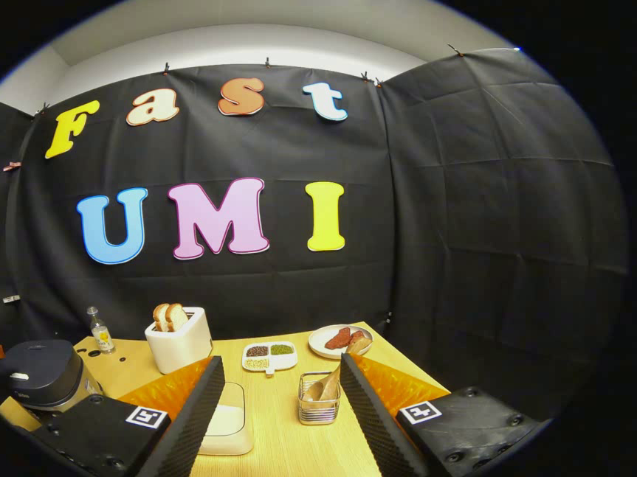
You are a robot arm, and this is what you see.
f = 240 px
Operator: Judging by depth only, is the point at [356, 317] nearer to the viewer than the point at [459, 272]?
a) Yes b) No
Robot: b) No
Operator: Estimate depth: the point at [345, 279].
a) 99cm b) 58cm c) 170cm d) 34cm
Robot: a) 99cm
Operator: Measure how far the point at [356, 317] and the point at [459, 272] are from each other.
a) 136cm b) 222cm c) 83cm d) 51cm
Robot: d) 51cm
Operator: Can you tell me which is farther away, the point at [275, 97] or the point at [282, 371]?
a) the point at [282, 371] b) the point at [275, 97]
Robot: b) the point at [275, 97]
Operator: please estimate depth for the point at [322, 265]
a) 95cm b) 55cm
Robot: a) 95cm
